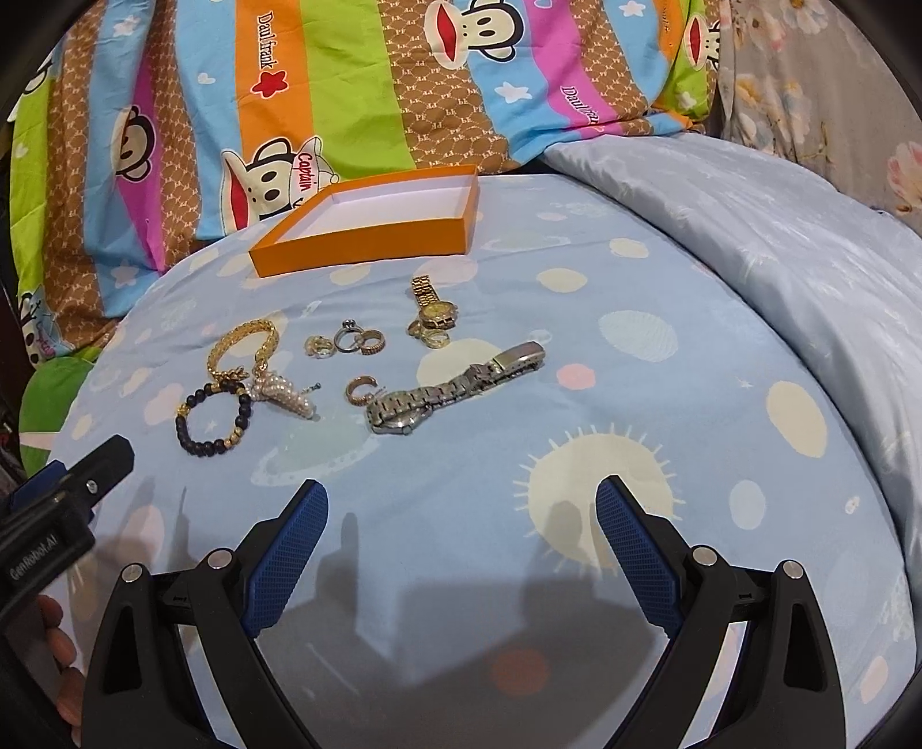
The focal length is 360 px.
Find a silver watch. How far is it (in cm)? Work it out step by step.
Pixel: (398, 412)
Edge pixels: (369, 424), (543, 360)
Size in the image = √((543 − 369)² + (424 − 360)²) = 185 px
Actual size ≈ 9.2 cm
Depth = focal length × actual size / size in the image = 360 × 9.2 / 185 = 17.9 cm
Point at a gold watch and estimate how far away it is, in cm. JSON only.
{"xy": [437, 313], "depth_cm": 21.4}
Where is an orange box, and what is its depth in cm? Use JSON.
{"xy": [420, 211], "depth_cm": 35.8}
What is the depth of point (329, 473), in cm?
15.1
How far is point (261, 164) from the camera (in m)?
0.432
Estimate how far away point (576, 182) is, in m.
0.414
